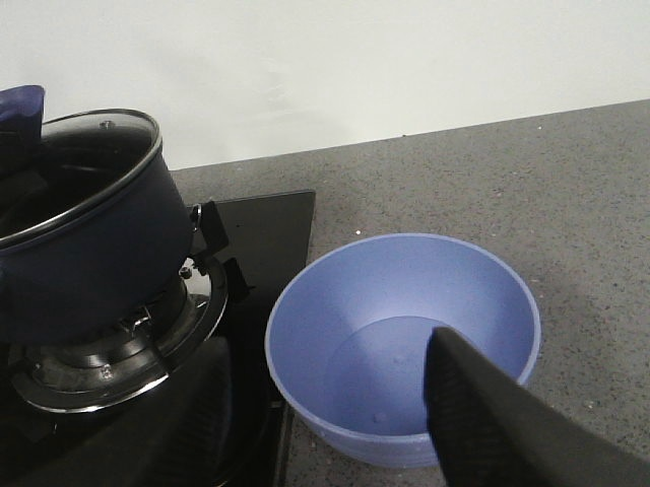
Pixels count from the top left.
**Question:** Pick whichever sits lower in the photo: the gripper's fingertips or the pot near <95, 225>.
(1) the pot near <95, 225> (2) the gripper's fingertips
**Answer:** (2)

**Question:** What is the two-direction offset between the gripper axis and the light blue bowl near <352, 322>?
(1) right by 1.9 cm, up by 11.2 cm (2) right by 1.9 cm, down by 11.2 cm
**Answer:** (2)

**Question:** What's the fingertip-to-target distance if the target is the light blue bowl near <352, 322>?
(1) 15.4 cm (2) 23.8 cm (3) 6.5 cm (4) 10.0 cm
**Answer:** (2)

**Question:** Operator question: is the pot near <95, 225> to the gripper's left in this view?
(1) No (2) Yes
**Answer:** (2)

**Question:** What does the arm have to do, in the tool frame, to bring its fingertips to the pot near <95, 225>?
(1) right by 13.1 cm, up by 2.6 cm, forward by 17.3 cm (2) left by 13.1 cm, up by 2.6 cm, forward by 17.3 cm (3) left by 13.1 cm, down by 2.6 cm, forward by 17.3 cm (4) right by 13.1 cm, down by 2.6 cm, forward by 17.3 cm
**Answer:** (3)

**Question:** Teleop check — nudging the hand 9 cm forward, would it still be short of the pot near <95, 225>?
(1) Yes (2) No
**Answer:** (1)

